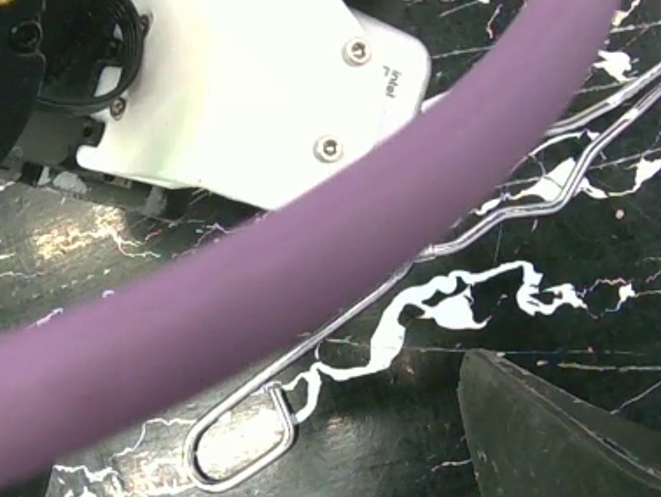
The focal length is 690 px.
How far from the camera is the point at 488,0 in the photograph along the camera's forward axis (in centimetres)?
27.6

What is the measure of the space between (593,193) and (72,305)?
0.21 m

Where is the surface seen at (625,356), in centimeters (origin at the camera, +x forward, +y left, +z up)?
(25.1, -10.4, -3.8)

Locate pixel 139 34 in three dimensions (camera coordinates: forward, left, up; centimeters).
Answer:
(15.3, 4.3, 4.8)

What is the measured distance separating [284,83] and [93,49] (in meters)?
0.05

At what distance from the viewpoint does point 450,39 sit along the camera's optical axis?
276 mm

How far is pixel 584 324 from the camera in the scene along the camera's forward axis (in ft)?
0.83

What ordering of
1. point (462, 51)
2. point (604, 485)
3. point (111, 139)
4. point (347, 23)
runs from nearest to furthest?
point (604, 485) → point (347, 23) → point (111, 139) → point (462, 51)

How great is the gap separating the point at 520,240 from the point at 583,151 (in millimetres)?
39

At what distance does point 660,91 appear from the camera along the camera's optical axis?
0.25 metres

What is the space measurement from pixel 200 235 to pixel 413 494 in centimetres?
13.1

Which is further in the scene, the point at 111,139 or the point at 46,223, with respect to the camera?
the point at 46,223

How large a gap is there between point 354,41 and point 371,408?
0.16m

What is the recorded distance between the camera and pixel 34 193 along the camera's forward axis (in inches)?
11.50

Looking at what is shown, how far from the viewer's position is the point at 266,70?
0.460 feet

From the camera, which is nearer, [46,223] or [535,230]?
[535,230]

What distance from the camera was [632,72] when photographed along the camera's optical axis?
10.42 inches

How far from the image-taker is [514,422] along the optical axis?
11.7 centimetres

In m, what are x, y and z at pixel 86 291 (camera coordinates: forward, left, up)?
(0.283, 0.104, -0.018)

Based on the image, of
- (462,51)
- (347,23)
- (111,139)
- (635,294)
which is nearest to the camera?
(347,23)

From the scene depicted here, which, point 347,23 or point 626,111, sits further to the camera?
point 626,111

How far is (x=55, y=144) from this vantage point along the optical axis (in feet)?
0.54

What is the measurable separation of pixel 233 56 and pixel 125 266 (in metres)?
0.16
